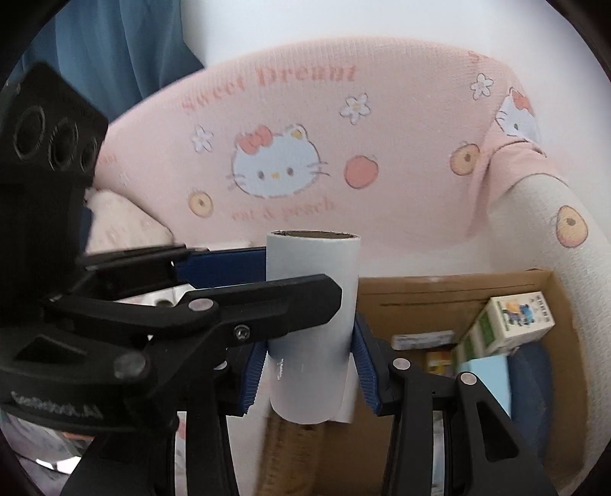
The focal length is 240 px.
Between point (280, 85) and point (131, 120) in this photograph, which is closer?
point (280, 85)

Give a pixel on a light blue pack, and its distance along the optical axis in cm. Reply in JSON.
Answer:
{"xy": [485, 374], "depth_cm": 15.8}

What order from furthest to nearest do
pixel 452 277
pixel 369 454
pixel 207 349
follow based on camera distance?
1. pixel 369 454
2. pixel 452 277
3. pixel 207 349

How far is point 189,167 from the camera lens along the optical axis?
1.448 feet

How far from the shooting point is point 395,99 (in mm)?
318

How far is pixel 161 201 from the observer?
1.654 feet

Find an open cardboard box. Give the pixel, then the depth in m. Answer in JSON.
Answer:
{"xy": [431, 298], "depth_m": 0.201}

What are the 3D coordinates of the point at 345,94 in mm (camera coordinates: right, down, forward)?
(65, -283, 329)

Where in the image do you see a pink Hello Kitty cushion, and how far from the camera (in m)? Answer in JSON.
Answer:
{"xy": [305, 153], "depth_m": 0.412}

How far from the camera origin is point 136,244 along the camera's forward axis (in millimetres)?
485

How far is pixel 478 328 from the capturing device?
0.203 metres

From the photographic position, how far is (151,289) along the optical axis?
99mm

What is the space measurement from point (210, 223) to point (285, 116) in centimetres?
28.8

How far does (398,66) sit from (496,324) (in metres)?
0.407

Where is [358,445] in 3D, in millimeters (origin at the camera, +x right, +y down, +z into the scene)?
(67, 247, 231)

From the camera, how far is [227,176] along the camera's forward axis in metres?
0.448

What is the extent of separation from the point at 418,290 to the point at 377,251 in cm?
27.2

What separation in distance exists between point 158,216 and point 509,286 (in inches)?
28.33

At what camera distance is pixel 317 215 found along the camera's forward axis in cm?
47.5

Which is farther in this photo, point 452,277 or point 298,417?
point 452,277
